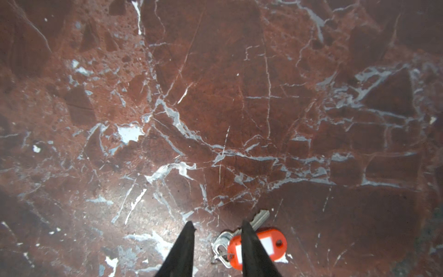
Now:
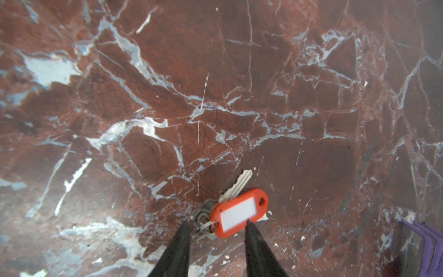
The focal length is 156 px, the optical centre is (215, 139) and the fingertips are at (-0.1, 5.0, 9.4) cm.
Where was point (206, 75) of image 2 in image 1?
[227, 128]
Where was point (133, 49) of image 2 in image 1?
[175, 114]
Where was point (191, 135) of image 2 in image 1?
[214, 176]
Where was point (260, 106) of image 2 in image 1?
[279, 152]
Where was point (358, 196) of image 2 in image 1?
[428, 262]
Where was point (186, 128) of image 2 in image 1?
[210, 170]
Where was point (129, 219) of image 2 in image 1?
[166, 235]
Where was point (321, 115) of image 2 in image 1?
[357, 159]
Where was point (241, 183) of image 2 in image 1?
[258, 221]
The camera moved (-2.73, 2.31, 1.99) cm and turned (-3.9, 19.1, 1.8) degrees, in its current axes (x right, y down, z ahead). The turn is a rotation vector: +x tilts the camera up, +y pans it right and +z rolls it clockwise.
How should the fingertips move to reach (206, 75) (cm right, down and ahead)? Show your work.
Same point in image 1: (227, 128)
Lens distortion: small, but non-square pixels can throw off triangulation
Depth by eye ≈ 10.5 cm
Right of the camera ≈ -0.6 cm
Down from the camera ≈ -4.0 cm
From the fingertips = (right, down, depth) − fingertips = (-0.6, -4.0, 10.5) − (-0.1, 5.0, 9.4) = (-0.5, -9.0, 1.1) cm
Between the fingers? no
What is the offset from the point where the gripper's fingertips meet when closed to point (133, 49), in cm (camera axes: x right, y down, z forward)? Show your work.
Same point in image 1: (175, 114)
Lens distortion: small
With the camera's turn undone = (175, 114) rotated by (3.9, -19.1, -1.8) degrees = (109, 100)
Disparity in y = 100 − 49 = 51 px
Pixels from centre = 100 − 139 = -39 px
Depth = (focal length × move down − pixels from centre × move ahead) / disparity = (156 × 2.31 − (-39) × 1.99) / 51 = (360.36 − (-77.61)) / 51 = 437.97 / 51 = 8.6 cm
Right of the camera ≈ -4.5 cm
Down from the camera ≈ -4.7 cm
From the fingertips = (right, down, depth) − fingertips = (-4.5, -4.7, 8.6) − (-0.1, 5.0, 9.4) = (-4.4, -9.7, -0.8) cm
Between the fingers? no
